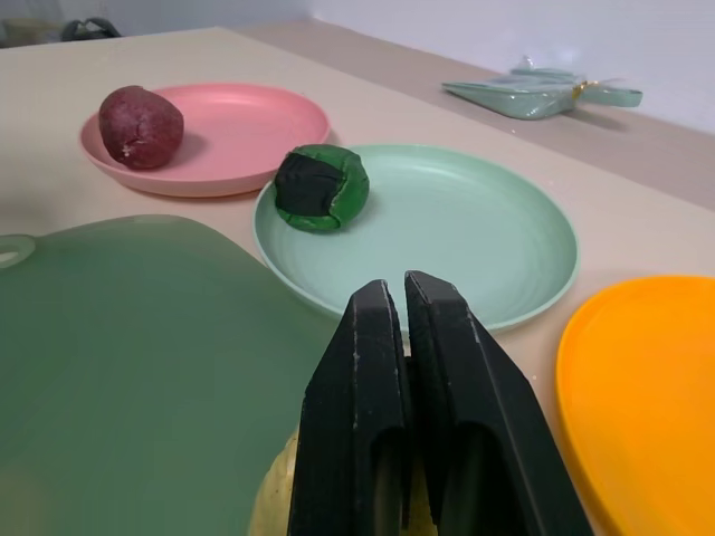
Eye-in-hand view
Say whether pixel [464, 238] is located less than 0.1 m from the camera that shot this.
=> nope
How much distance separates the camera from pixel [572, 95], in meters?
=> around 0.483 m
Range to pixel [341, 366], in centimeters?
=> around 6.7 cm
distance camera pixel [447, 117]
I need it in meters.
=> around 0.467 m
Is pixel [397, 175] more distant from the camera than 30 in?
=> nope
